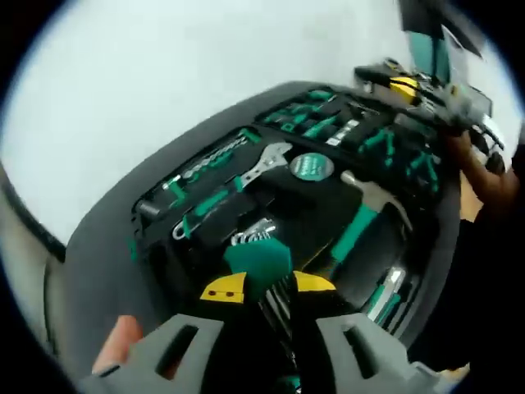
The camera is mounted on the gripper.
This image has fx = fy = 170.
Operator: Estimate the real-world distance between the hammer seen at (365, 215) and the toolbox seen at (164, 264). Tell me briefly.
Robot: Somewhere around 21.9 cm.
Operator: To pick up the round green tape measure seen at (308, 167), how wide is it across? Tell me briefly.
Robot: Close to 5.6 cm.
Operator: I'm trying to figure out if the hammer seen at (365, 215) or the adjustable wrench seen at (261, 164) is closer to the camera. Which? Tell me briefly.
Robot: Closer: the hammer
